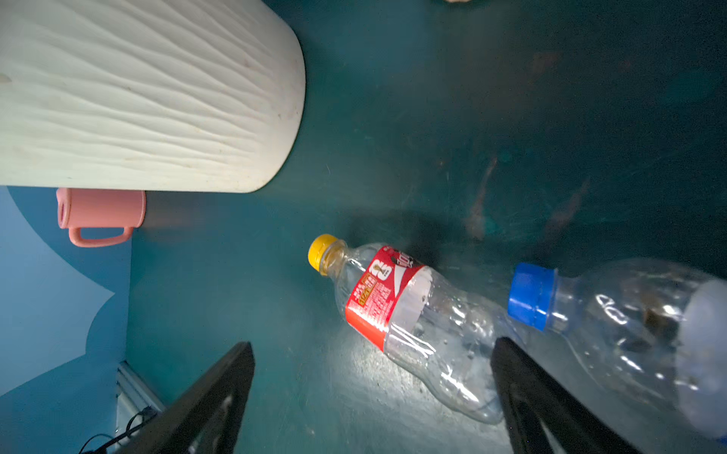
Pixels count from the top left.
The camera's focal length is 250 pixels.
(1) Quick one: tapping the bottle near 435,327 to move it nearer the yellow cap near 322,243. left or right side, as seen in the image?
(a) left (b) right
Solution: (b) right
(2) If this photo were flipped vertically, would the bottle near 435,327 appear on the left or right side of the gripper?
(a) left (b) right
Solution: (b) right
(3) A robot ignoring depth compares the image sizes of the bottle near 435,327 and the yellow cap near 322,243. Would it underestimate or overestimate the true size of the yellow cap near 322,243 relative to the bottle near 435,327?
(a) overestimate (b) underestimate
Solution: (b) underestimate
